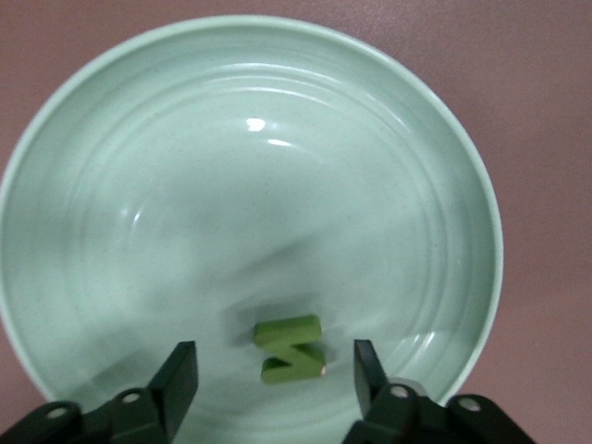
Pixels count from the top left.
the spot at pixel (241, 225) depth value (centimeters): 15.6
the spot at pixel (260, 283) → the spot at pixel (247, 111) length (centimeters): 7.5
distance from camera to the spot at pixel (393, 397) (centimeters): 10.8
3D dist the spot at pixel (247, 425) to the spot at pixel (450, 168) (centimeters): 15.4
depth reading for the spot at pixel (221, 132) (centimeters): 14.6
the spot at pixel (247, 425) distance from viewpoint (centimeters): 17.7
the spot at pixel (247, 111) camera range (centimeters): 14.4
